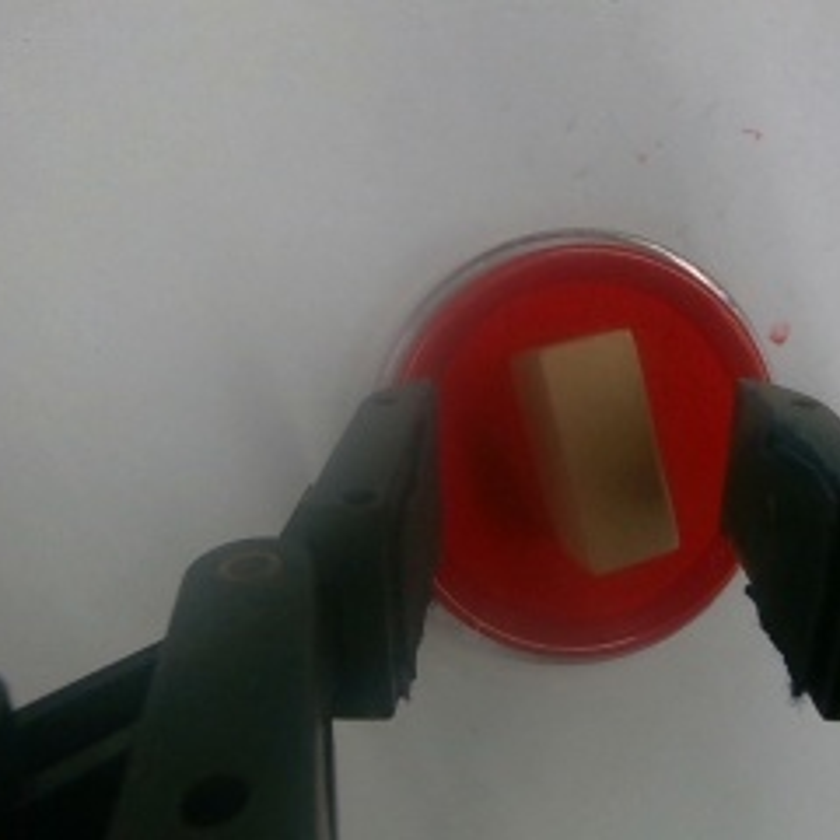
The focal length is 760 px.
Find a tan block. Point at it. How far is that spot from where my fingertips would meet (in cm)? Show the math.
Where the fingertips would meet: pixel (583, 464), depth: about 11.2 cm
Tan block: pixel (596, 442), depth: about 11.9 cm
Forward = object depth - fingertip depth = 11.9 - 11.2 = 0.7 cm
Right of the fingertips: about 0.3 cm
Down from the fingertips: about -0.3 cm
Straight-line distance = sqrt(forward^2 + right^2 + down^2) = sqrt(0.7^2 + 0.3^2 + (-0.3)^2) = 0.8 cm
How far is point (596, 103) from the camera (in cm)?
14.9
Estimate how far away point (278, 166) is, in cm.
13.6
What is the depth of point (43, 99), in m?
0.12
